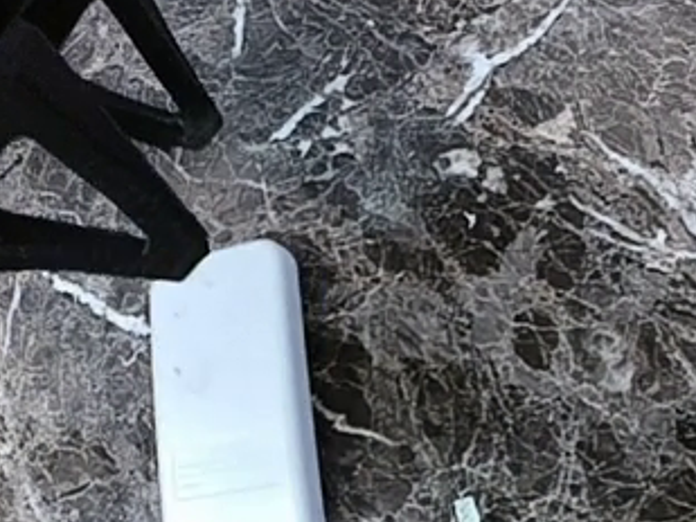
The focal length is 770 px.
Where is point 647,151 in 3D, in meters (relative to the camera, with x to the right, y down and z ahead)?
(0.098, -0.037, 0.239)

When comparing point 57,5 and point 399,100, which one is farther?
point 399,100

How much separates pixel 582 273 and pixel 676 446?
6.2 centimetres

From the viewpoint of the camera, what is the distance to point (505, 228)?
0.249 metres

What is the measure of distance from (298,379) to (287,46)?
151mm

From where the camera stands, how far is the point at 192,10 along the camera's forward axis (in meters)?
0.357

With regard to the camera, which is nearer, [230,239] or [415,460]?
[415,460]

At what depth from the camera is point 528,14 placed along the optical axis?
279 millimetres

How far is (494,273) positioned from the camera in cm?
24.4

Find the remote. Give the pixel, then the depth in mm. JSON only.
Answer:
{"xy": [237, 424], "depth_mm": 239}

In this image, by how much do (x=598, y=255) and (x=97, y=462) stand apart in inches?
7.70

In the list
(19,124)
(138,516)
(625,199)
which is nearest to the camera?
(19,124)

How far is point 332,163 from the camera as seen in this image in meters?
0.286

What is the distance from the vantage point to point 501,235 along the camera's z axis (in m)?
0.248

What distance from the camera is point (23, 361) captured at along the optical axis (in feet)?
1.025

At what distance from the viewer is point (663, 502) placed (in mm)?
196

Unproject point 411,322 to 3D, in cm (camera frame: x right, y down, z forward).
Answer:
(2.0, 2.0, 24.9)

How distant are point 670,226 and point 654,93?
5.1 centimetres
